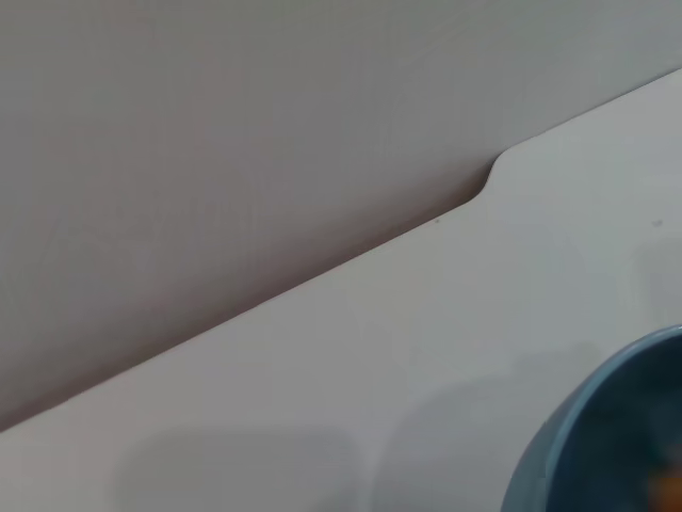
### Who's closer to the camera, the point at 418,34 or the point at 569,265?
The point at 418,34.

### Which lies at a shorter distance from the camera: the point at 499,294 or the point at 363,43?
The point at 363,43.

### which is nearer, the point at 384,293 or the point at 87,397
The point at 87,397.

